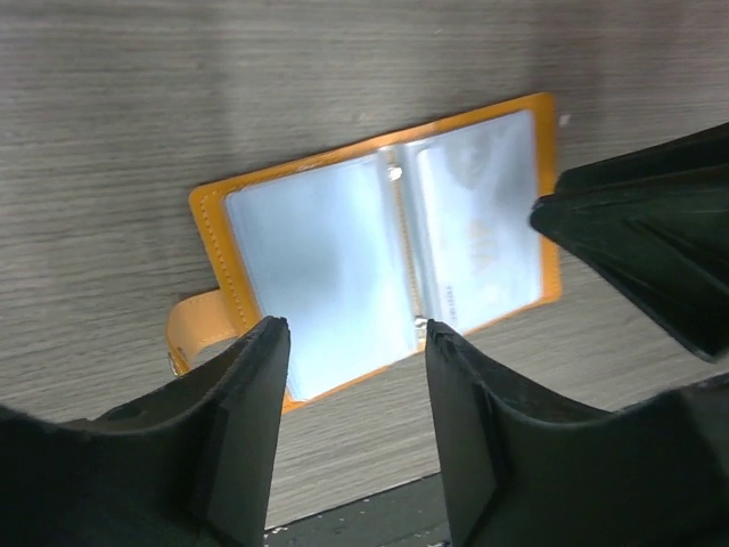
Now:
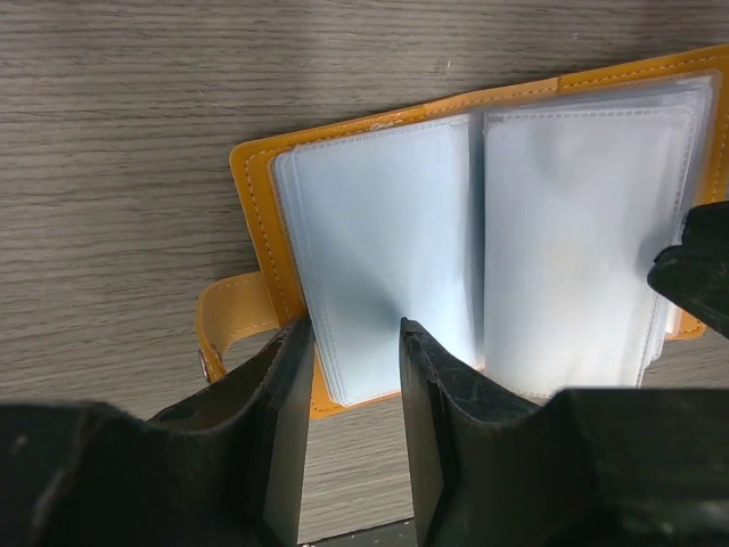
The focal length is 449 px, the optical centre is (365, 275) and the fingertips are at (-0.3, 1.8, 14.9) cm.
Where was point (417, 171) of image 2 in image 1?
[343, 198]
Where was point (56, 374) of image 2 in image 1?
[55, 384]
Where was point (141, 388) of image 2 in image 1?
[128, 391]
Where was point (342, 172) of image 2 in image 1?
[283, 204]
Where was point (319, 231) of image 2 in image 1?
[270, 250]
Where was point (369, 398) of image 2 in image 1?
[325, 390]
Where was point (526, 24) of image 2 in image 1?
[418, 84]
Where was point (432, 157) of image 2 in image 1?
[354, 186]
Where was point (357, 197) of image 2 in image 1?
[298, 221]
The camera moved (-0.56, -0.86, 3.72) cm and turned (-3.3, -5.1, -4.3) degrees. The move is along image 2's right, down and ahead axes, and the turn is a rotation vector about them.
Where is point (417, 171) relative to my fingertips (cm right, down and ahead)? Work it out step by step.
Same point in image 1: (343, 198)
Lens distortion: small
Corrected for the turn = (343, 198) rotated by (3.3, 5.1, 4.3) degrees = (390, 171)
Shift in x = 390 - 417 = -27 px
Pixels from centre = 390 - 365 = 25 px
Depth = (focal length * move right - pixels from centre * move ahead) / shift = (449 * (-0.56) - 25 * 3.72) / (-27) = (-251.44 - 93) / (-27) = -344.44 / (-27) = 12.8 cm
Right of the camera = (x - centre x) * depth / focal length = (417 - 365) * 12.8 / 449 = 1.5 cm
Down from the camera = (y - centre y) * depth / focal length = (171 - 275) * 12.8 / 449 = -3.0 cm
Offset = (right, down, depth) - fingertips = (1.5, -3.0, 12.8) - (-0.3, 1.8, 14.9) = (1.8, -4.8, -2.1) cm
If I closed now, would that point be between the fingertips? no
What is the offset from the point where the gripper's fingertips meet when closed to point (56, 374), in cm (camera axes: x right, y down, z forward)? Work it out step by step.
Same point in image 1: (55, 384)
Lens distortion: small
Corrected for the turn = (55, 384) rotated by (3.3, 5.1, 4.3) degrees = (108, 331)
Shift in x = 108 - 56 = 52 px
Pixels from centre = 108 - 365 = -257 px
Depth = (focal length * move right - pixels from centre * move ahead) / shift = (449 * (-0.56) - (-257) * 3.72) / 52 = (-251.44 - (-956.04)) / 52 = 704.6 / 52 = 13.6 cm
Right of the camera = (x - centre x) * depth / focal length = (56 - 365) * 13.6 / 449 = -9.4 cm
Down from the camera = (y - centre y) * depth / focal length = (374 - 275) * 13.6 / 449 = 3.0 cm
Offset = (right, down, depth) - fingertips = (-9.4, 3.0, 13.6) - (-0.3, 1.8, 14.9) = (-9.1, 1.2, -1.3) cm
If I closed now, would that point be between the fingertips? no
